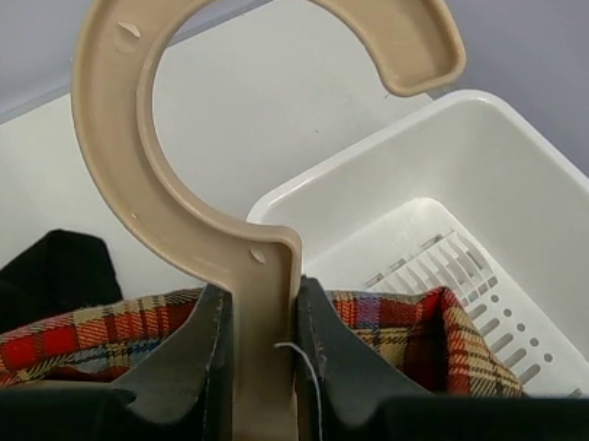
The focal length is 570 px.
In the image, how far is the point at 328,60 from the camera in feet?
2.45

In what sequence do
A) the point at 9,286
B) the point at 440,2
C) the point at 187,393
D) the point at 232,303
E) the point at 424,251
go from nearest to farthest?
1. the point at 187,393
2. the point at 440,2
3. the point at 232,303
4. the point at 9,286
5. the point at 424,251

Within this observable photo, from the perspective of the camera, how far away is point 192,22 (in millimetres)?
760

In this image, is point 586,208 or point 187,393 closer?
point 187,393

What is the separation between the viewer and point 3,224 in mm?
583

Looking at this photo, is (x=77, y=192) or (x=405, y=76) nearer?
(x=405, y=76)

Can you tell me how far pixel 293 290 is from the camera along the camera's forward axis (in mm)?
126

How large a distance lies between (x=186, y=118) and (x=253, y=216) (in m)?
0.29

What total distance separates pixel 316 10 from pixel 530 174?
417mm

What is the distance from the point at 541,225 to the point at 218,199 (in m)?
0.33

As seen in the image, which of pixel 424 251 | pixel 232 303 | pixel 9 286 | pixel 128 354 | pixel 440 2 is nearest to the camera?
pixel 440 2

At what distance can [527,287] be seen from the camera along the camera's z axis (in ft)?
1.90

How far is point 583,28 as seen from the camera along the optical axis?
1.997ft

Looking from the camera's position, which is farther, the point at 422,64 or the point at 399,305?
the point at 399,305

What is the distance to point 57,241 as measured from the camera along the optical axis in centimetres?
52.0

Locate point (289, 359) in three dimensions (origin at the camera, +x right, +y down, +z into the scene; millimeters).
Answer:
(-1, 32, 131)

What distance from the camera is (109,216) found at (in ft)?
1.97

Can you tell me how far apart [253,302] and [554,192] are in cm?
44.4

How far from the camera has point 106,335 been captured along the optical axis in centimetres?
15.0

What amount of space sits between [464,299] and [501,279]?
0.167 ft

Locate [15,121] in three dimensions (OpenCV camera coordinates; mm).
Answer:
(-326, -116, 648)

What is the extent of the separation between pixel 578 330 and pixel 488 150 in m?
0.20

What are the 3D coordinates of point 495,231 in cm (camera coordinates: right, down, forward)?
(20.5, 1.1, 58.2)
